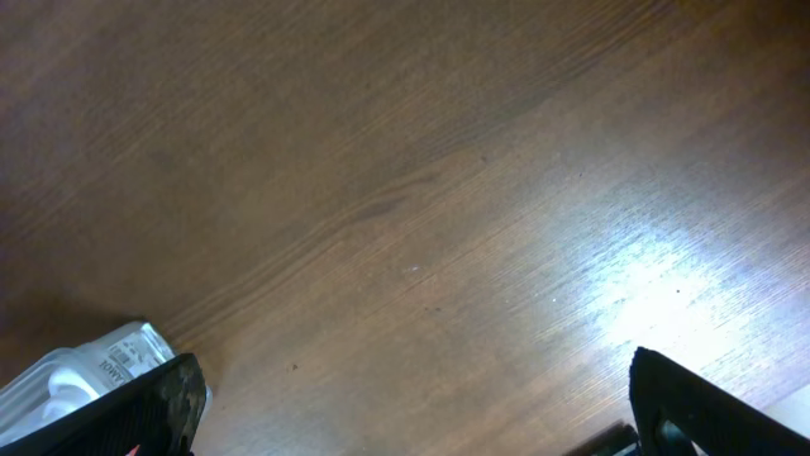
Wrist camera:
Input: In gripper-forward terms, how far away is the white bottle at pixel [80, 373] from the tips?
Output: Roughly 157mm.
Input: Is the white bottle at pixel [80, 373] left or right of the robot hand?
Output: Left, that's it.
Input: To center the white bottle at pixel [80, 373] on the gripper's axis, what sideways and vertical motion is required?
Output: Move the gripper 241mm left and 154mm down.
